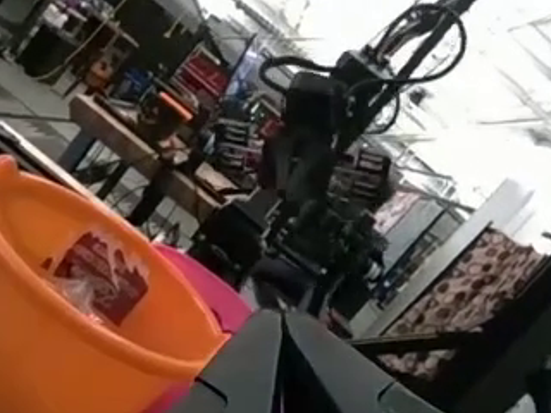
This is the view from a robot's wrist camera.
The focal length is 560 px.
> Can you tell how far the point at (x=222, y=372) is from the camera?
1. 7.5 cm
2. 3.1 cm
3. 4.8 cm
1.
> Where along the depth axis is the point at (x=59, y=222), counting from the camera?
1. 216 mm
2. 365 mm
2.
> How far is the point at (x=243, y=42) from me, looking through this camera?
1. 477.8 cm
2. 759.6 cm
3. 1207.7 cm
1.
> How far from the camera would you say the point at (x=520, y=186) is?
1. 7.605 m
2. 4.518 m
2.
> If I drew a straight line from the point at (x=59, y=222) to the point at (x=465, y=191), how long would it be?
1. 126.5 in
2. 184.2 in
2.
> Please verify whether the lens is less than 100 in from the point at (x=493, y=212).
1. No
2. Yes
1.
